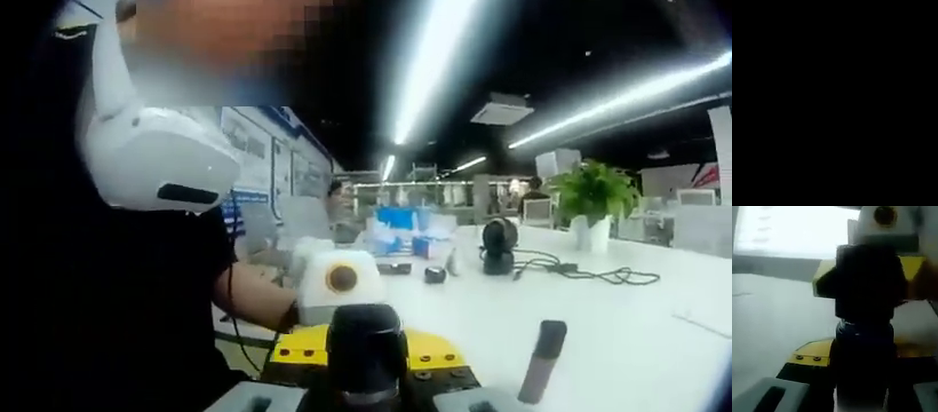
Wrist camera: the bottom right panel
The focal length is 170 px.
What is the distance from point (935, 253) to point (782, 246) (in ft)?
4.252

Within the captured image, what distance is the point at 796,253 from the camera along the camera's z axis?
1.413m

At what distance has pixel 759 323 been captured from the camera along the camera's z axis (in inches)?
12.63

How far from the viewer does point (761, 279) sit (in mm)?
820

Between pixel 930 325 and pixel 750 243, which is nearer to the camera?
pixel 930 325

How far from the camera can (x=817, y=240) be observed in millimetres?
1301

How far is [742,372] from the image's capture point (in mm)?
171

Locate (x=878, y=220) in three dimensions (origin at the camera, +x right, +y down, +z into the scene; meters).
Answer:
(0.052, -0.106, 0.181)

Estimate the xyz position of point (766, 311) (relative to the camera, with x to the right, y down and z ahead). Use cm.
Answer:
(-16.6, 1.1, 39.7)

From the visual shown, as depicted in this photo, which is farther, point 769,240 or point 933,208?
point 769,240

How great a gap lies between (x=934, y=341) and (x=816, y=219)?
1.315 m

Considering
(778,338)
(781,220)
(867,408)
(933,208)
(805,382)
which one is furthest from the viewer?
(781,220)

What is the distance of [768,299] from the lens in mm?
493

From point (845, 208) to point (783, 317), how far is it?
763 millimetres

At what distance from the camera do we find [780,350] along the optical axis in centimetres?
23.8

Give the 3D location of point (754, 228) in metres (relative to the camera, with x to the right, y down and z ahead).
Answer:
(-0.928, -0.829, 1.590)

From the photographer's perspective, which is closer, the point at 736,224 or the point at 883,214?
the point at 883,214

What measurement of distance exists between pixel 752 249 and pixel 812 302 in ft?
5.015

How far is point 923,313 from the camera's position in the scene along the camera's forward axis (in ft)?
1.416

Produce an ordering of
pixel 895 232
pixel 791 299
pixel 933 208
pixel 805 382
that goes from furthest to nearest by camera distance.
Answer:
pixel 933 208
pixel 791 299
pixel 895 232
pixel 805 382

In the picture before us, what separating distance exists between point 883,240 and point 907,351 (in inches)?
5.54

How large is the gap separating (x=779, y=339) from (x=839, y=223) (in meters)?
1.168

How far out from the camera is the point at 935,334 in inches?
11.66
